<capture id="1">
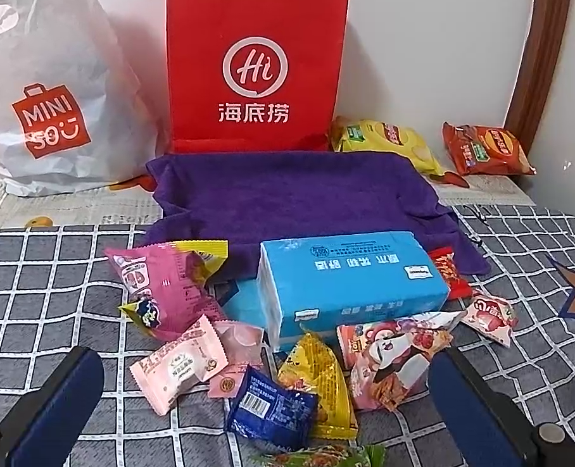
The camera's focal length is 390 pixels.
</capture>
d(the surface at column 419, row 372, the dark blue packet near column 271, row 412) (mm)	105
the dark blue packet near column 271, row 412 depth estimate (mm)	247
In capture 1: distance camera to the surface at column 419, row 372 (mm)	246
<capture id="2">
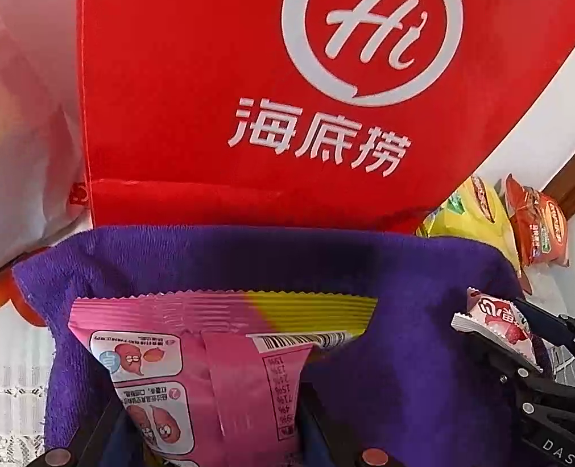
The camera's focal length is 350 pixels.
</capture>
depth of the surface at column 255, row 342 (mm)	96
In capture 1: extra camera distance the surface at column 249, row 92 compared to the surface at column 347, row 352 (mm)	185
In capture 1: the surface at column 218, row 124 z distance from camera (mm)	514
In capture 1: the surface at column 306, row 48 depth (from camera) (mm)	465
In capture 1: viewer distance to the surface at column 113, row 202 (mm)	468
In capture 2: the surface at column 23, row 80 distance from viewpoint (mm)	119
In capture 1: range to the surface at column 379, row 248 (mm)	349
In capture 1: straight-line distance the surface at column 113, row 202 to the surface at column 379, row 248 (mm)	334
